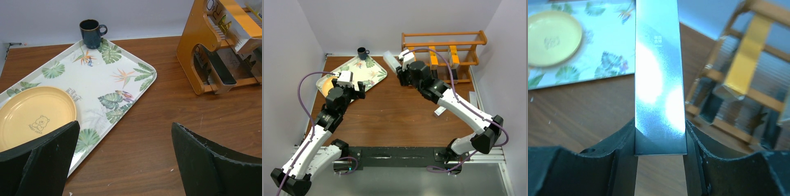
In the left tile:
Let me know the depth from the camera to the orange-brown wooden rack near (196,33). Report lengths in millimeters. 431 millimeters
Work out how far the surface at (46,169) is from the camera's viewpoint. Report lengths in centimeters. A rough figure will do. 9 centimeters
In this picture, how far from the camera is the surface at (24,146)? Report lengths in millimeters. 88 millimeters
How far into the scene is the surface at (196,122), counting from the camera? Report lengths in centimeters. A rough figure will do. 44 centimeters
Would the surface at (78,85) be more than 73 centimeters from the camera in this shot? Nope
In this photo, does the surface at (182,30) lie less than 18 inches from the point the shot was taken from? Nope
